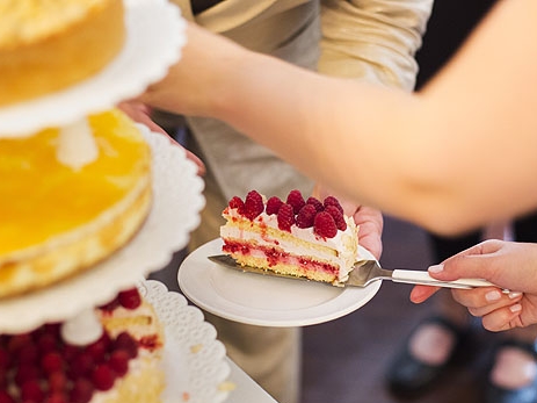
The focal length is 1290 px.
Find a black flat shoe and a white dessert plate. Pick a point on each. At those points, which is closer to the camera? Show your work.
Black flat shoe: pixel (416, 369), depth: about 176.0 cm
White dessert plate: pixel (266, 294), depth: about 113.8 cm
Depths: 113.8 < 176.0
Answer: white dessert plate
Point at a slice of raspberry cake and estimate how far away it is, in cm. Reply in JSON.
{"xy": [291, 236], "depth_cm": 125.2}
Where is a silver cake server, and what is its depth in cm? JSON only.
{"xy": [368, 275], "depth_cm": 116.3}
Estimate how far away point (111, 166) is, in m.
0.834
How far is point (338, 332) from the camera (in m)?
1.868
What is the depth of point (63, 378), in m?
0.845
